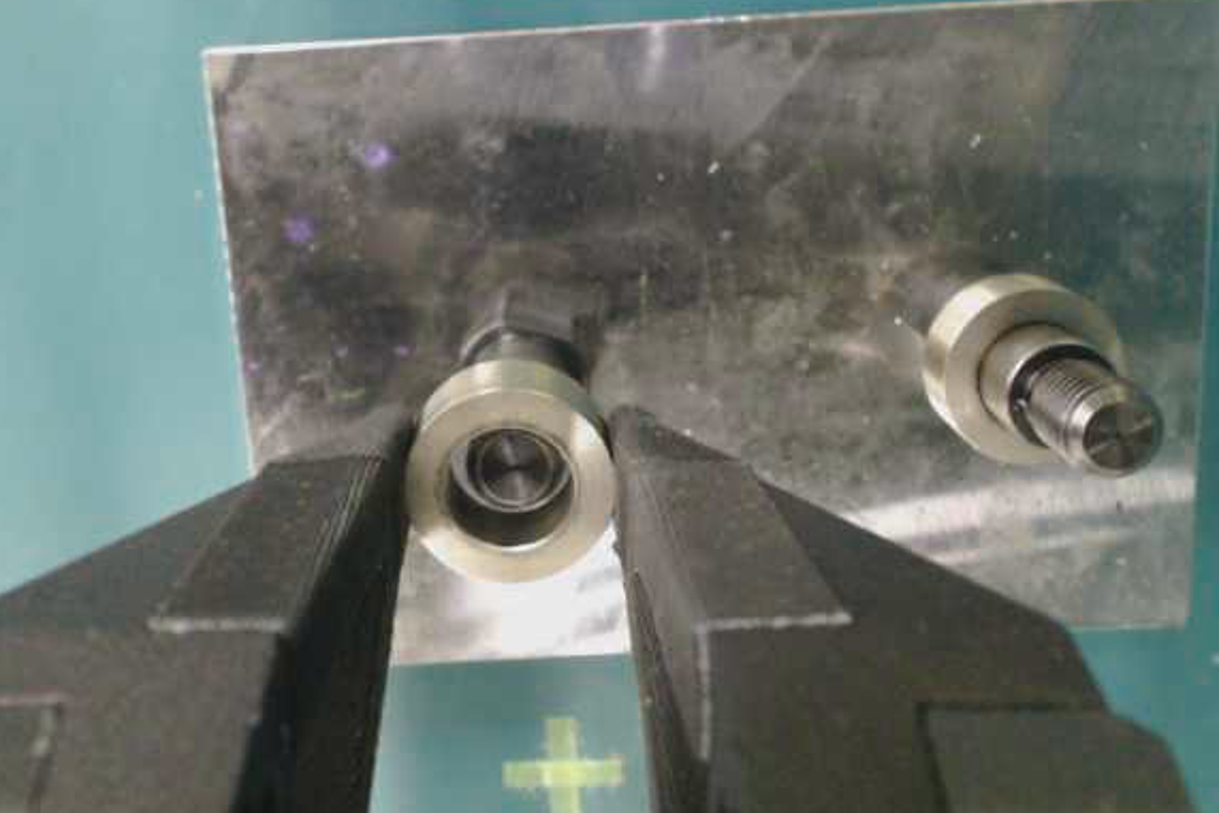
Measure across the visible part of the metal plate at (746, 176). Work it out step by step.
Actual size ≈ 14.6 cm
Opposite edges: (244, 361), (1201, 306)
Size in pixels = √((1201 − 244)² + (361 − 306)²) = 959 px
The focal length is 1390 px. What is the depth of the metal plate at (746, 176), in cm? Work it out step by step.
Distance from the camera = focal length × actual size / size in pixels = 1390 × 14.6 / 959 = 21.2 cm
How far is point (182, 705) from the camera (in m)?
0.081
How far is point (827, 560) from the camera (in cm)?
10.2
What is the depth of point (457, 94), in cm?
20.3
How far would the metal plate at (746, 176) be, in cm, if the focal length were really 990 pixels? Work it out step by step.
Distance from the camera = focal length × actual size / size in pixels = 990 × 14.6 / 959 = 15.1 cm
